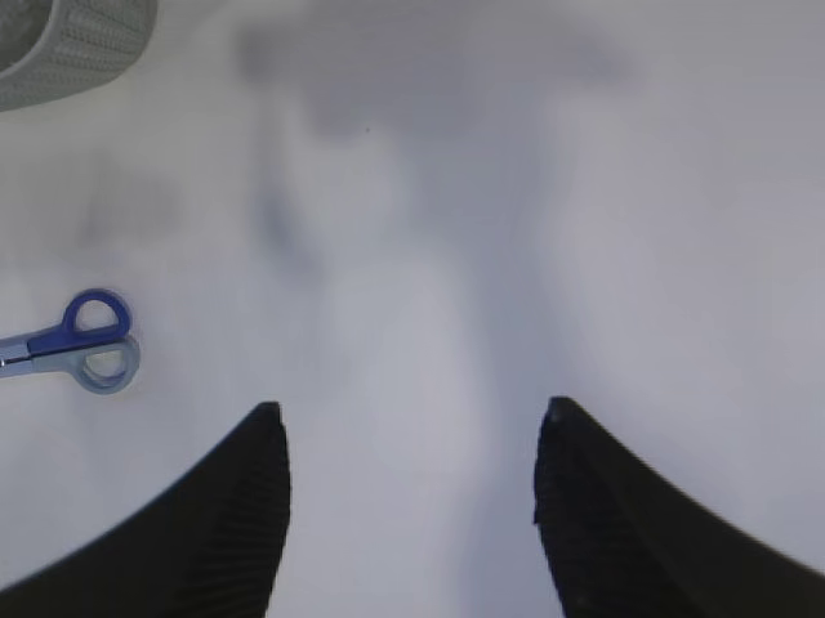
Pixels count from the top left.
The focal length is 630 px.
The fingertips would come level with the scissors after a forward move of one hundred eighty-eight millimetres.
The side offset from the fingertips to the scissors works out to one hundred seventy-one millimetres to the left.
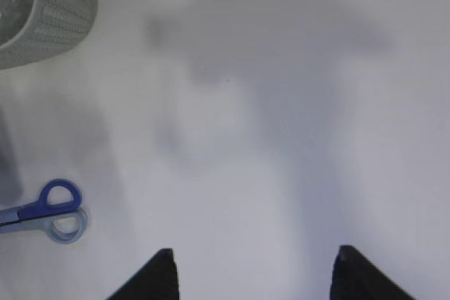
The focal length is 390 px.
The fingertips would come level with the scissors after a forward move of one hundred eighty-six millimetres.
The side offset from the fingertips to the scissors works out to one hundred seventy-one millimetres to the left.
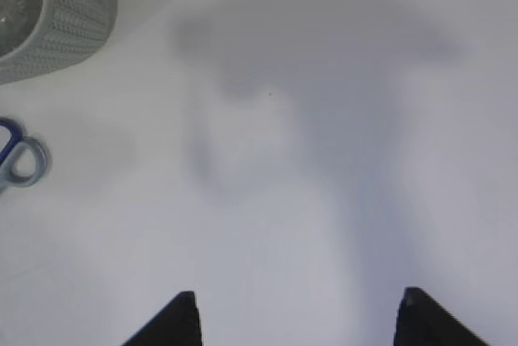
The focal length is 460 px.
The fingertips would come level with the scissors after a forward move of two hundred twelve millimetres.
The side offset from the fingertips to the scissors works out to one hundred eighty-nine millimetres to the left.
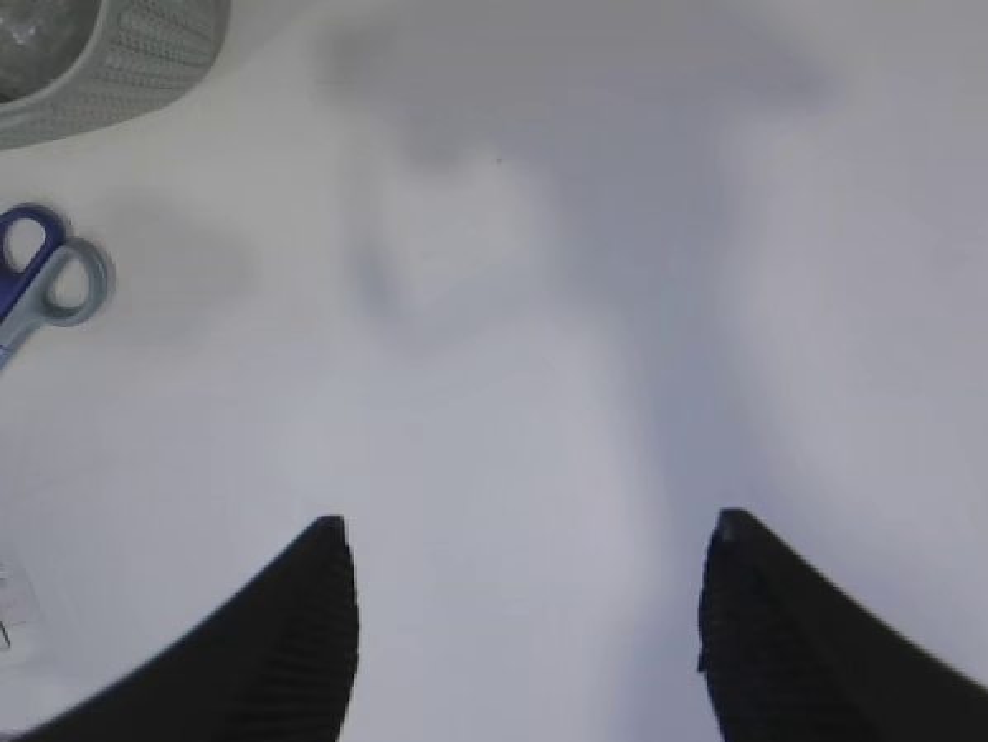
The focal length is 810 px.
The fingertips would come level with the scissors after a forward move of two hundred sixteen millimetres.
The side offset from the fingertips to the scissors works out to one hundred ninety-five millimetres to the left.
